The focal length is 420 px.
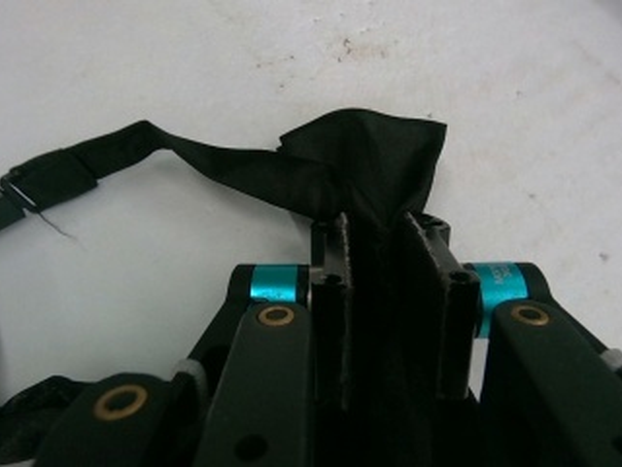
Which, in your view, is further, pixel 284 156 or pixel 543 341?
pixel 284 156

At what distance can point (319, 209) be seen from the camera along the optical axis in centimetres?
9.9

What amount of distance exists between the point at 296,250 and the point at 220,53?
84mm

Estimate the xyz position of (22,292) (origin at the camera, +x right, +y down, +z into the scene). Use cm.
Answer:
(-7.1, 1.5, 10.8)

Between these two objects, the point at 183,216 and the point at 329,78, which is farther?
the point at 329,78

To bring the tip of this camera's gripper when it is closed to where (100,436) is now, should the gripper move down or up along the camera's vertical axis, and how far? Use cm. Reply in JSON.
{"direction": "down", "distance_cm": 1.7}

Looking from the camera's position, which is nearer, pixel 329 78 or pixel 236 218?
pixel 236 218

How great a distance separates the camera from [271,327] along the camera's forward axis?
66mm

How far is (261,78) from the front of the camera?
0.14m

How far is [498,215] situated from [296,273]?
2.89 inches

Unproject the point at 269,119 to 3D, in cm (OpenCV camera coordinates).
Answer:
(-1.3, -3.6, 13.4)

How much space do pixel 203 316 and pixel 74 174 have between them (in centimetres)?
5.2

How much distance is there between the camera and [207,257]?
0.374ft

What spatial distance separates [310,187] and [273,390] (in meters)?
0.06

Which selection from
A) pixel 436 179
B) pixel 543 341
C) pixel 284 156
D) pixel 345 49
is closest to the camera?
pixel 543 341

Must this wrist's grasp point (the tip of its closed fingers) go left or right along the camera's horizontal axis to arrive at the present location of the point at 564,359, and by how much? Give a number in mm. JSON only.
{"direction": "right", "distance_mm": 21}

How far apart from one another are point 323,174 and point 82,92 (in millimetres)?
86

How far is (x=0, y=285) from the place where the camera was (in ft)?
0.36

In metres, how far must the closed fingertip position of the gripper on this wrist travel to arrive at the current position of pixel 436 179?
0.03

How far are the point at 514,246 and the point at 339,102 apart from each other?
0.07 m

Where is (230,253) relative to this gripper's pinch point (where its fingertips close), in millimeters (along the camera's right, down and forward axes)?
(-36, -1, 3)

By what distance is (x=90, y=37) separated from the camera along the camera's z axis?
14.3 cm

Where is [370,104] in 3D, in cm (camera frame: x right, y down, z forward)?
(2.0, -4.3, 14.0)

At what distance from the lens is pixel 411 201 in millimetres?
101

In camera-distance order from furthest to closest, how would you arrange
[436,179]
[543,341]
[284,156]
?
1. [436,179]
2. [284,156]
3. [543,341]

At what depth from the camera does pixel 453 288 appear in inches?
2.88

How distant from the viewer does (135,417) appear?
0.05 m
